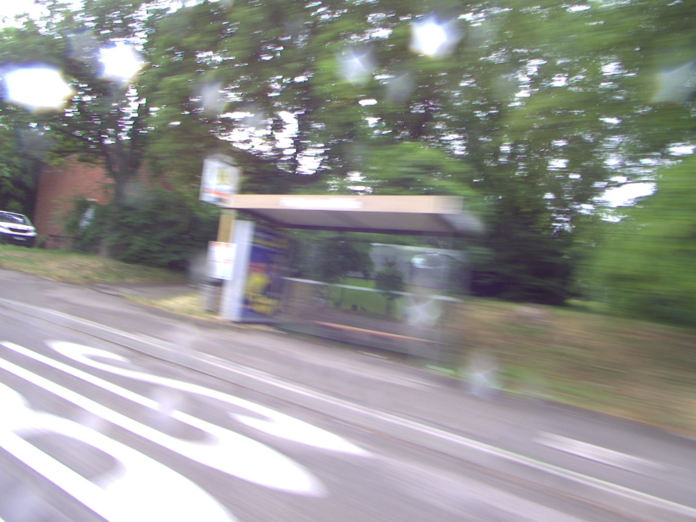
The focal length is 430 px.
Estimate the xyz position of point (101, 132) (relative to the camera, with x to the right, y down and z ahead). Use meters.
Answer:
(-9.00, -4.53, 15.75)

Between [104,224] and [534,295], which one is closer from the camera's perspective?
[534,295]

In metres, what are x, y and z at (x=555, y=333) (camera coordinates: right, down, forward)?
(3.89, 1.32, 8.21)

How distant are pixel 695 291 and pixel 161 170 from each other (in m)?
14.4

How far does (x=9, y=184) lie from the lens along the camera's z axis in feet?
85.2

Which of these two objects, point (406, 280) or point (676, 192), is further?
point (406, 280)

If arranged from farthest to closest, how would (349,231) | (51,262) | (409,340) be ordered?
(51,262) > (349,231) > (409,340)

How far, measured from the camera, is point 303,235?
10.5 meters

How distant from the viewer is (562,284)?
61.8 ft

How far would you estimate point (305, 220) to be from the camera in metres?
8.59

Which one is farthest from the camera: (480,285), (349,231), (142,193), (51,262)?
(480,285)

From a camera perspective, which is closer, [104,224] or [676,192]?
[676,192]

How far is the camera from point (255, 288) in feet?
28.3

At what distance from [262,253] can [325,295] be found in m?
2.40

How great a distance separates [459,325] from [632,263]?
12.5 feet

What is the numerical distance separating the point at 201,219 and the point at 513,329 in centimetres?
1378

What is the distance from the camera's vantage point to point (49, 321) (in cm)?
740

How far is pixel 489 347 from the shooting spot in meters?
8.07

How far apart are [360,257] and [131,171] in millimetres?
13584

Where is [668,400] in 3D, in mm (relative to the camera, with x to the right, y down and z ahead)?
(4568, 1906, 6226)

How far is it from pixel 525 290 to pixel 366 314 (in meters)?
11.8

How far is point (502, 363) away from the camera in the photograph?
7.51 meters

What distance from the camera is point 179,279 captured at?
17087 mm
